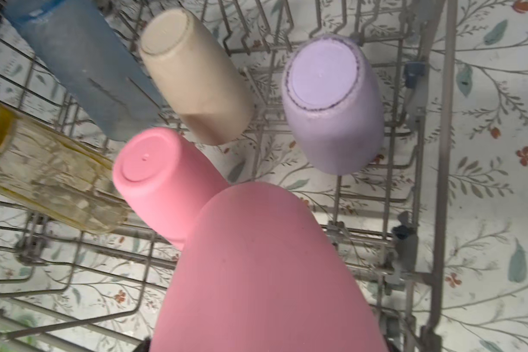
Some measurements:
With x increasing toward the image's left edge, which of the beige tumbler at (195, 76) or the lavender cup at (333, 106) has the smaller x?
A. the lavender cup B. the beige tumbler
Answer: A
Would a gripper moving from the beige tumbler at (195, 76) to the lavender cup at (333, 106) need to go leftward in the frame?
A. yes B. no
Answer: B
